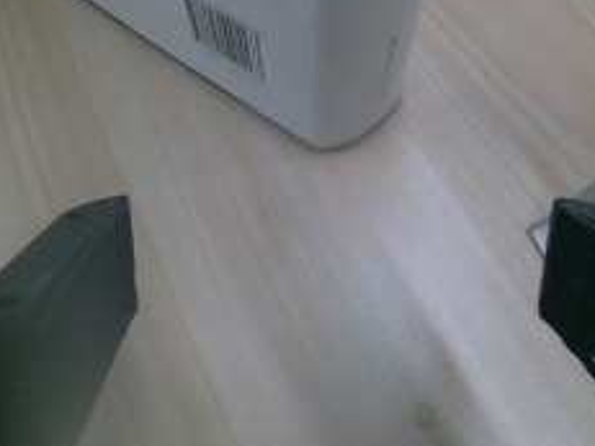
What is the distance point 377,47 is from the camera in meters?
0.133

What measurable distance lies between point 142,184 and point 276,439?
8.0 cm

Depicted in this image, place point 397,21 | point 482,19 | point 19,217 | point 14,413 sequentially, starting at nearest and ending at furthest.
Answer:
point 14,413
point 397,21
point 19,217
point 482,19

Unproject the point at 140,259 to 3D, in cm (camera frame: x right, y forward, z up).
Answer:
(-4.3, 15.4, -1.0)

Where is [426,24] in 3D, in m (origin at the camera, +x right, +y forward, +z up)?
(0.043, 0.183, 0.066)

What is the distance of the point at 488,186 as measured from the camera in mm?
160

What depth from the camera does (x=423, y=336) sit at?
0.144 m

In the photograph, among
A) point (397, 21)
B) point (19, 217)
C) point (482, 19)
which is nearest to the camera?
point (397, 21)

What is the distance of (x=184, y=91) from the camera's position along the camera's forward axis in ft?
0.576

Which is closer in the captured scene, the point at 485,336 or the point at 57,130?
the point at 485,336

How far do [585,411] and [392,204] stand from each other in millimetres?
69

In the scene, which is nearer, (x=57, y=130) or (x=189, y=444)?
(x=189, y=444)

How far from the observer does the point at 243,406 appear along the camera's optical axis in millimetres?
139

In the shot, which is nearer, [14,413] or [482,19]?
[14,413]

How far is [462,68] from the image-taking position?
176 mm

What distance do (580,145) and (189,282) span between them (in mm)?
119

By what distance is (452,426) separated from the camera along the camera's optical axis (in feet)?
0.445

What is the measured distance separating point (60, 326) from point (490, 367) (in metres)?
0.107

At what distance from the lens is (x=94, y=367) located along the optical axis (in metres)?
0.081

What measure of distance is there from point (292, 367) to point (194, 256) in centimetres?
4.0

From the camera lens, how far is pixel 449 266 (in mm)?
151

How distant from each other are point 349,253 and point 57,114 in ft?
0.332

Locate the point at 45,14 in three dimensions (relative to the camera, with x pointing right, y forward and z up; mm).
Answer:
(-89, 190, 73)
